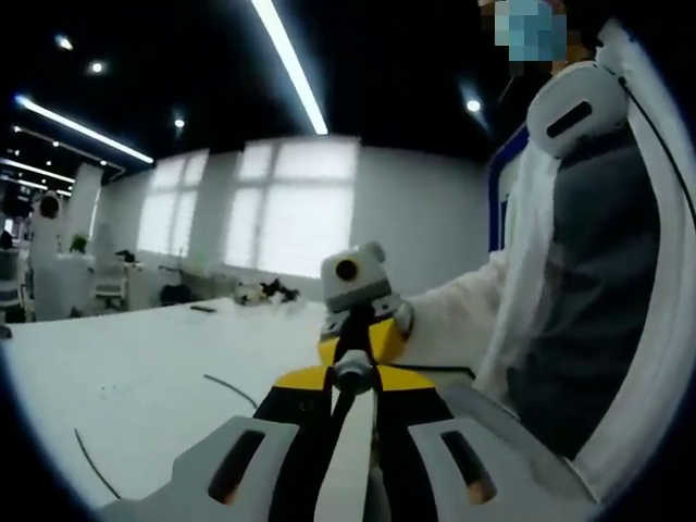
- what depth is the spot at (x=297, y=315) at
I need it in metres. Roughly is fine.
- Approx. 1.48 metres.
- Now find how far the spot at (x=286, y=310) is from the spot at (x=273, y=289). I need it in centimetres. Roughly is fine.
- Approx. 31 centimetres.
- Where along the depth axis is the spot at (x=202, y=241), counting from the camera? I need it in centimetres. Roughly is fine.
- Approx. 264 centimetres.
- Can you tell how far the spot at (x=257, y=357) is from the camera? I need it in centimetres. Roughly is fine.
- Approx. 73 centimetres.
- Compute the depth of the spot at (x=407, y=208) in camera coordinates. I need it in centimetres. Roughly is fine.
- Approx. 243 centimetres.
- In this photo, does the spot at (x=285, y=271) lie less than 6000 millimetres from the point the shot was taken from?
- Yes.
